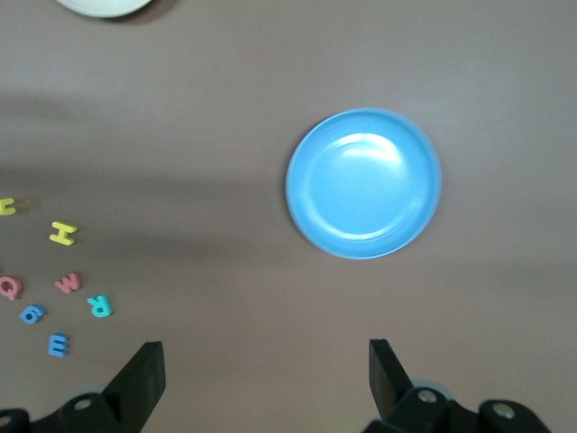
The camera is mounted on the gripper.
width (the blue plate located at (363, 176)) (centimetres): 20
lens-to-blue plate located at (363, 176) distance (centimetres): 48
